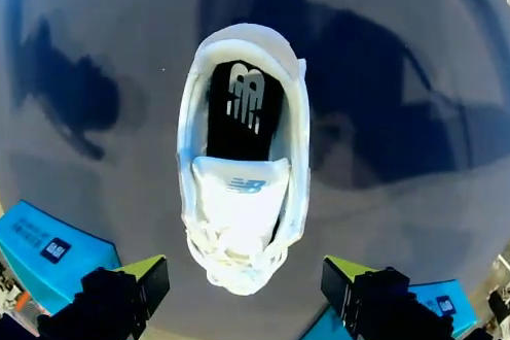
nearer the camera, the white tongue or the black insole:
the white tongue
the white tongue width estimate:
0.058 metres
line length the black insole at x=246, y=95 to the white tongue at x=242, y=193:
0.080 metres
